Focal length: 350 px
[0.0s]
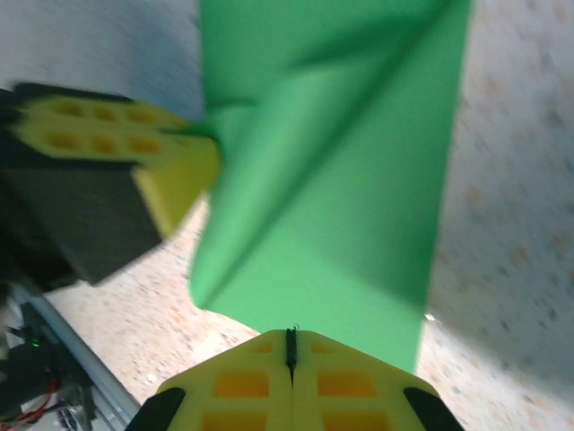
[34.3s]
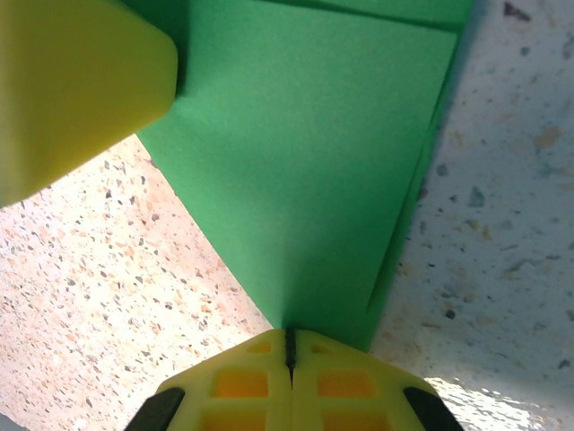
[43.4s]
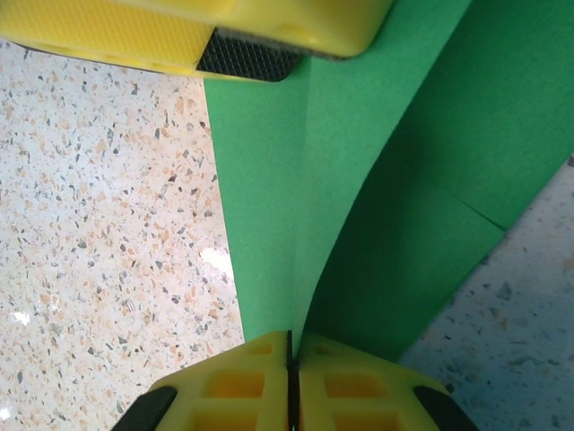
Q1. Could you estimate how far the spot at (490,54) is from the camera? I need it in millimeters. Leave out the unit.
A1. 69

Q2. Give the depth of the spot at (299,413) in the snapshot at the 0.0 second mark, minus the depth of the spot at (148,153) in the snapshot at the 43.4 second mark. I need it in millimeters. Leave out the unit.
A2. -56

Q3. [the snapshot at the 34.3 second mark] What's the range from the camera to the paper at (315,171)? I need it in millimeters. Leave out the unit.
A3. 70

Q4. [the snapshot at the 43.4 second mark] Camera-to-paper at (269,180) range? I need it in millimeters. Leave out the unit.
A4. 95

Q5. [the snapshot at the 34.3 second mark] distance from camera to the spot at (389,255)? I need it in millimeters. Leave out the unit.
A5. 72

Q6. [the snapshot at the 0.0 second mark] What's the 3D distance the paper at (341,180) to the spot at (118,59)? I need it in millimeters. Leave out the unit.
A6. 148

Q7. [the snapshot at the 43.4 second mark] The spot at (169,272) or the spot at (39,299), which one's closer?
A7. spot at (169,272)

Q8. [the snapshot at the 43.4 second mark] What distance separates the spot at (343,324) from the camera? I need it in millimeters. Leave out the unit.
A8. 88

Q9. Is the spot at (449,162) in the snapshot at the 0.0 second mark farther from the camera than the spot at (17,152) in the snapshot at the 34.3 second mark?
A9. yes

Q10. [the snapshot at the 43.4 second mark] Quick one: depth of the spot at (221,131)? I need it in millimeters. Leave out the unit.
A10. 99

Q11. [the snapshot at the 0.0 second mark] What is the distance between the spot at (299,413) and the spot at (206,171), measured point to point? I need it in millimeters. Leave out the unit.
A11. 98

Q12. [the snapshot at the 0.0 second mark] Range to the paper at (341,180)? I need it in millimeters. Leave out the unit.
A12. 110

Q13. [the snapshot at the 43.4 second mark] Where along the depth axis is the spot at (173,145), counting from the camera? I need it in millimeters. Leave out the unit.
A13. 108

